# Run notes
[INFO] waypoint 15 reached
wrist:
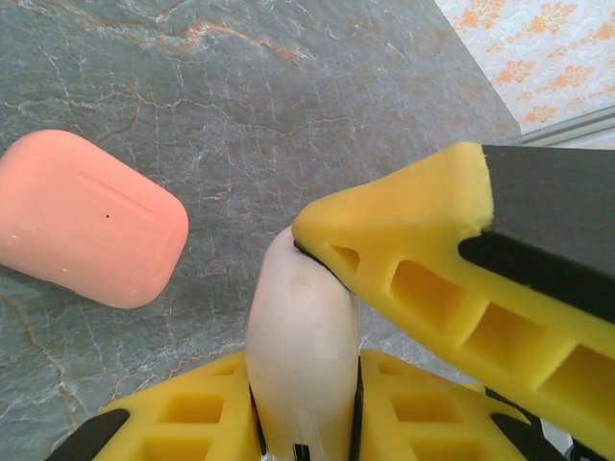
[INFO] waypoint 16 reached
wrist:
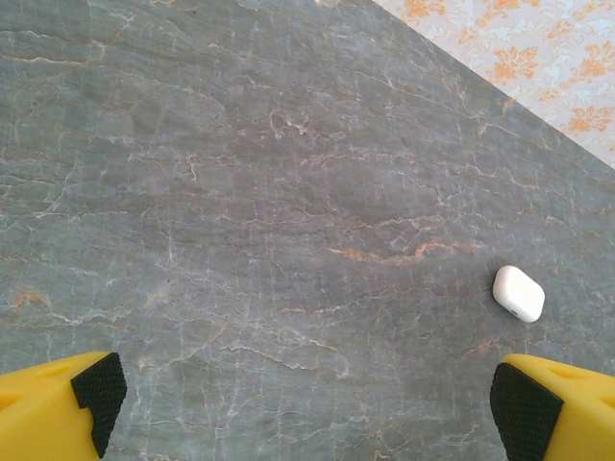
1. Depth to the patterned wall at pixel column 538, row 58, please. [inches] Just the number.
17.8
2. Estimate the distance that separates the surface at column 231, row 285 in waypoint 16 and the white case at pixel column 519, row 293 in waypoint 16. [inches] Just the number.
11.5
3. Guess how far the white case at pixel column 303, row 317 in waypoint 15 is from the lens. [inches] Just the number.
2.5
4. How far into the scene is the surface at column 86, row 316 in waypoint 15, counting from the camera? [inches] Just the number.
5.0
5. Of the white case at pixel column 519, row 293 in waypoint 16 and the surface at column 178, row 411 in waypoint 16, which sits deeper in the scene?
white case at pixel column 519, row 293 in waypoint 16
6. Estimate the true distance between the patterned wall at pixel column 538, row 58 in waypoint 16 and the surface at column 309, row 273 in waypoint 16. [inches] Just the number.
15.6
